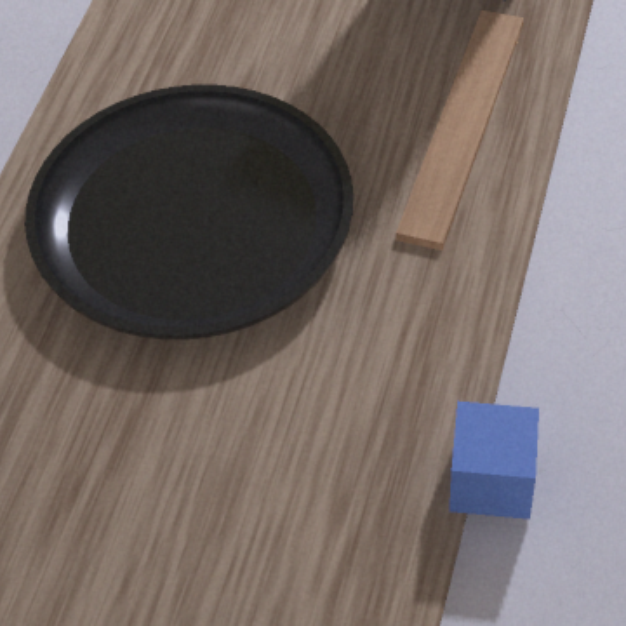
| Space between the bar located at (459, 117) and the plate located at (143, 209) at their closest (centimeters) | 2 |
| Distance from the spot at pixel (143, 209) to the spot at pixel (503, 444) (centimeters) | 20 |
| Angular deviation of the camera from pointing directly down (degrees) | 37 |
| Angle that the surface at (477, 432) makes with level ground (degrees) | 0 |
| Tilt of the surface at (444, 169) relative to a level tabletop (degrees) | 0 |
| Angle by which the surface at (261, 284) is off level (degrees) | 0 |
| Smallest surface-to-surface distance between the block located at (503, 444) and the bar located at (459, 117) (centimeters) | 10 |
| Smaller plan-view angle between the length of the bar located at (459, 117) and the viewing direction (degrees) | 22 |
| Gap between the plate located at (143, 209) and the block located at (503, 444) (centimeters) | 9 |
